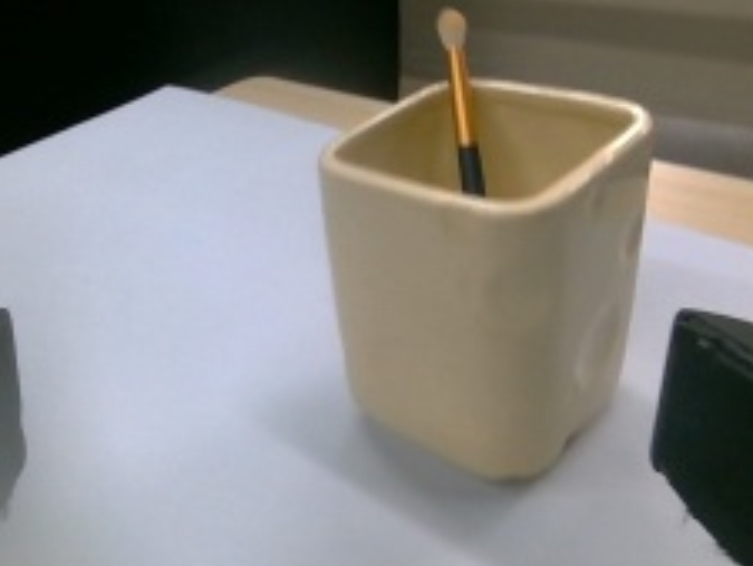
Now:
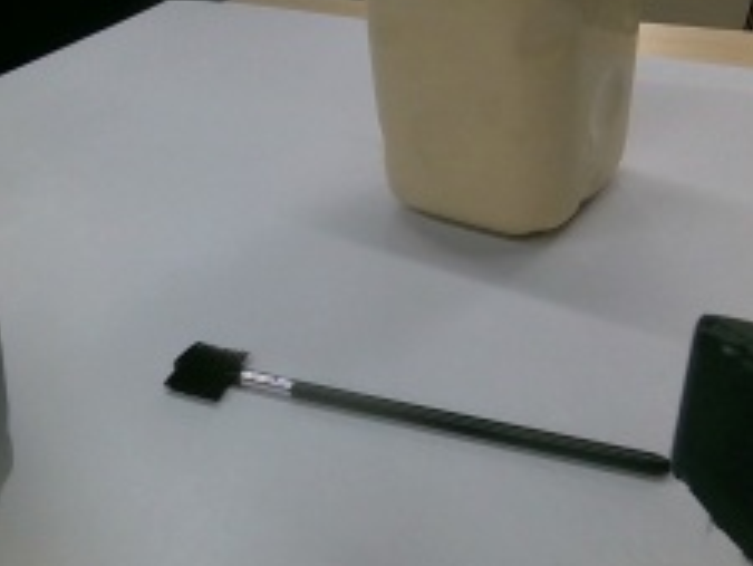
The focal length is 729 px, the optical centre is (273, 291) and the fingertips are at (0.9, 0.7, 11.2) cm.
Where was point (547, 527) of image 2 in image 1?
out of view
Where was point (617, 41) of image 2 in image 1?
[613, 275]
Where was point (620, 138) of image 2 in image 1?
[616, 366]
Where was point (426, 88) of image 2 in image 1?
[387, 316]
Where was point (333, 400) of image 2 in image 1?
out of view
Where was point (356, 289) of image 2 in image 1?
[298, 531]
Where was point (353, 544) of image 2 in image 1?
out of view
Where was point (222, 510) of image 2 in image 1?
out of view
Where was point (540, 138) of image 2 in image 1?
[515, 392]
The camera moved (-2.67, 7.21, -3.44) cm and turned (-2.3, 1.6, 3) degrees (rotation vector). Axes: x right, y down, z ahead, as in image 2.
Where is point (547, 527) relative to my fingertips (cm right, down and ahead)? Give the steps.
In image 1: out of view, so can't triangulate
Depth ≈ 19.1 cm
Right of the camera = (x - centre x) · depth / focal length = (547 - 273) · 19.1 / 729 = 7.2 cm
Down from the camera = (y - centre y) · depth / focal length = (527 - 291) · 19.1 / 729 = 6.2 cm
From the fingertips = (right, down, depth) - fingertips = (7.2, 6.2, 19.1) - (0.9, 0.7, 11.2) = (6.3, 5.5, 7.9) cm
Is that point where the fingertips would close? no
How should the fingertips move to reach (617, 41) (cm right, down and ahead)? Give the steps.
In image 1: (613, 275)
Lens distortion: small
Without the rotation = (613, 275) rotated by (2.3, -1.6, -3) degrees = (587, 229)
Shift in y = 229 - 41 = 188 px
Pixels from centre = 229 - 291 = -62 px
Depth = (focal length · move down - pixels from centre · move ahead) / shift = (729 · 7.21 - (-62) · (-3.44)) / 188 = (5256.09 - 213.28) / 188 = 5042.81 / 188 = 26.8 cm
Right of the camera = (x - centre x) · depth / focal length = (617 - 273) · 26.8 / 729 = 12.6 cm
Down from the camera = (y - centre y) · depth / focal length = (41 - 291) · 26.8 / 729 = -9.2 cm
From the fingertips = (right, down, depth) - fingertips = (12.6, -9.2, 26.8) - (0.9, 0.7, 11.2) = (11.7, -9.9, 15.6) cm
Is that point where the fingertips would close? no
